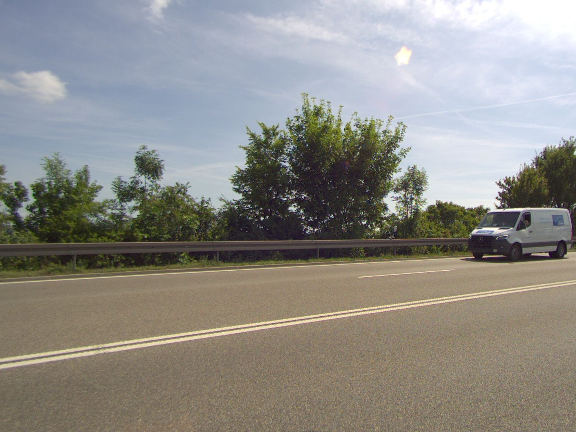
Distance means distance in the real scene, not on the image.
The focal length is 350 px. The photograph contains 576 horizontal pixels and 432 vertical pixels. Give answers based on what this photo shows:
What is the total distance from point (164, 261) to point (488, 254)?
1456cm

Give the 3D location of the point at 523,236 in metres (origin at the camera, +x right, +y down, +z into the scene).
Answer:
(10.49, 0.88, 15.14)

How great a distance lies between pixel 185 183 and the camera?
48.6ft

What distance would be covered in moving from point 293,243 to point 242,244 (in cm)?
197

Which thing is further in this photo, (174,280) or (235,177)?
(235,177)

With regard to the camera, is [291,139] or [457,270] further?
[291,139]

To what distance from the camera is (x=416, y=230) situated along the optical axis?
19.3m

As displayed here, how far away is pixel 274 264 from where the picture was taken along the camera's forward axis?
39.9 ft

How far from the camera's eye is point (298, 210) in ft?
57.6

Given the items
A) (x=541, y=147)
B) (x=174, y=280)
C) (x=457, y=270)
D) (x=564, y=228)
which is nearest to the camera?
(x=174, y=280)

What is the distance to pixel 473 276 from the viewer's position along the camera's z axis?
9505mm

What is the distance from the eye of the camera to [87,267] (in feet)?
39.7

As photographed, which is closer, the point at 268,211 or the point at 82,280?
the point at 82,280

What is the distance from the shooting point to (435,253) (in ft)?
52.2

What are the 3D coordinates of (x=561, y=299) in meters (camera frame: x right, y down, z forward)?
(5.34, 1.57, 6.57)

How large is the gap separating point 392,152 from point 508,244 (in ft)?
22.2

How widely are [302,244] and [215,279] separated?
509 cm

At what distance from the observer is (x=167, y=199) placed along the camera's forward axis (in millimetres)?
14356

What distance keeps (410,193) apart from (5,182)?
18824 mm

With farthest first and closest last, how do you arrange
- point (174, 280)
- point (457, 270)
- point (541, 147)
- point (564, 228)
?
point (541, 147) > point (564, 228) > point (457, 270) > point (174, 280)

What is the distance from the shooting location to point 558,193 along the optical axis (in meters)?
25.8

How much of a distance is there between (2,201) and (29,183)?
980mm

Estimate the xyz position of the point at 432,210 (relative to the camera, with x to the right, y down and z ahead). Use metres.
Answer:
(9.29, -0.34, 22.27)
